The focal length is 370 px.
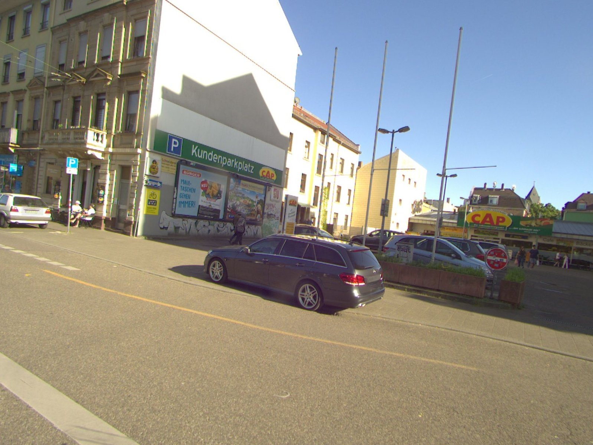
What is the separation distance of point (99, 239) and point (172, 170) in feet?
16.9

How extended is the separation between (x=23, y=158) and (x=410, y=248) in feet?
82.7

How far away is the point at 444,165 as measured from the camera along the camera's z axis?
1153 centimetres

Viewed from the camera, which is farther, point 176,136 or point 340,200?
point 340,200

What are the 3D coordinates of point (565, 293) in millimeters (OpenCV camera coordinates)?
(11576, 2924, 15236)

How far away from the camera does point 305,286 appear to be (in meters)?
7.93

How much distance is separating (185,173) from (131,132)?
10.9ft

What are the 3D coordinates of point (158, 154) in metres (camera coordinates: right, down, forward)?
(-6.82, -3.24, 18.51)

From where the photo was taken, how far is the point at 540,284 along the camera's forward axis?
55.9 feet

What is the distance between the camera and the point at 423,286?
1083 cm

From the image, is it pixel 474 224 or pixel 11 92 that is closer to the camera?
pixel 11 92

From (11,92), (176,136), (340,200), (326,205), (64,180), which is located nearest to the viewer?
(176,136)

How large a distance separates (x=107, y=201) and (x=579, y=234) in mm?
49380

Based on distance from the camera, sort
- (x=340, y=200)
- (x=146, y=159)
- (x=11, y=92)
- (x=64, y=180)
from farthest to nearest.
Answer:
(x=340, y=200) > (x=11, y=92) > (x=64, y=180) > (x=146, y=159)

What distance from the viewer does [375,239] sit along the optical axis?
2471 centimetres

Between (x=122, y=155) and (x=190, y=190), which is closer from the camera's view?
(x=122, y=155)

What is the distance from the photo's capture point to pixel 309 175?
40.7 meters

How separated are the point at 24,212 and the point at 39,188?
8751 mm

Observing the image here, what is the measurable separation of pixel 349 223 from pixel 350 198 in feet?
10.7

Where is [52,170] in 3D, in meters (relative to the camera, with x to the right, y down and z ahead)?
(-13.93, -2.87, 21.56)

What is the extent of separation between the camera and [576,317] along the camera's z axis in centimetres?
982

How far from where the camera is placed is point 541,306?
11003 mm

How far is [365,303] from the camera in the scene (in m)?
7.61
